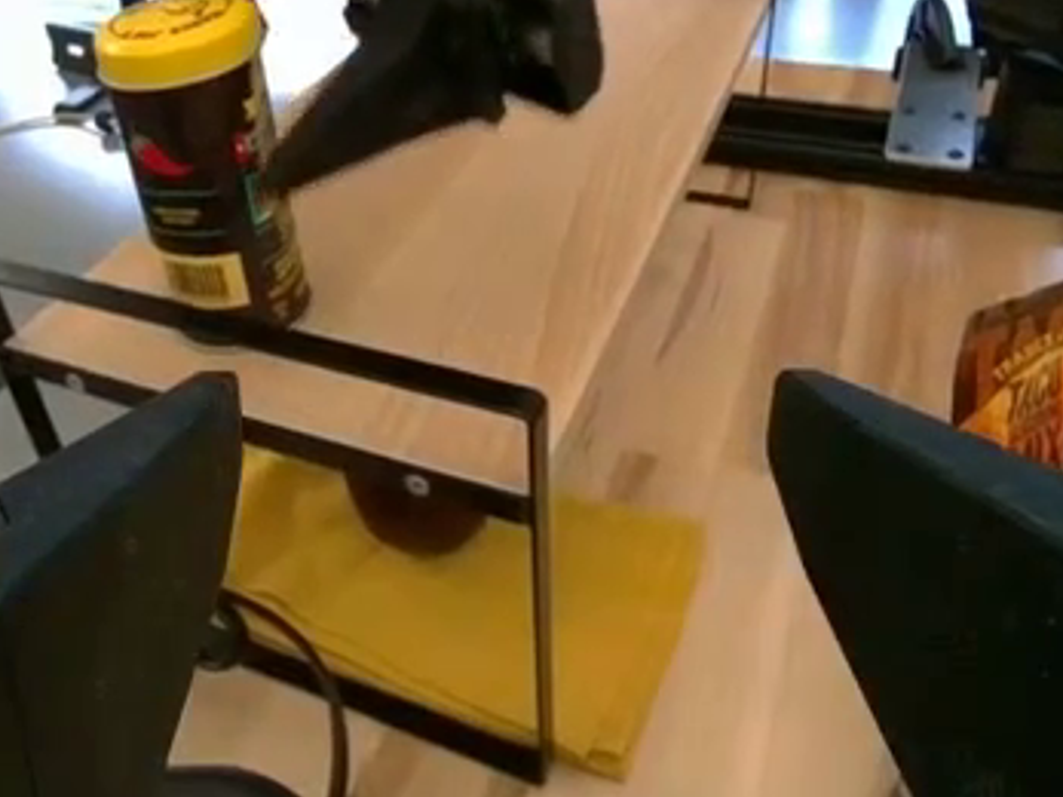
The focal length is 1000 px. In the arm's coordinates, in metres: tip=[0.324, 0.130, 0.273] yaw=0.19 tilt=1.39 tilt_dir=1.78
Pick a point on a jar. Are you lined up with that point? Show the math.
Jar: pixel (206, 167)
Going straight down, the gripper lands: below the image
Error right in the image ≈ -0.070 m
Error up in the image ≈ 0.171 m
Image right, in the arm's axes = (cos(yaw), sin(yaw)) = (cos(0.19), sin(0.19)) = (0.982, 0.189)
Image up, in the arm's axes = (-sin(yaw), cos(yaw)) = (-0.189, 0.982)
Move = error right × image right + error up × image up = -0.070 × (0.982, 0.189) + 0.171 × (-0.189, 0.982) = (-0.101, 0.155) m
Goal = tip + move = (0.324, 0.130) + (-0.101, 0.155) = (0.223, 0.285) m
Distance to move = √((-0.101)² + 0.155²) = 0.185 m
Lined up (within 0.02 m)? 0.185 ≥ 0.02, so no
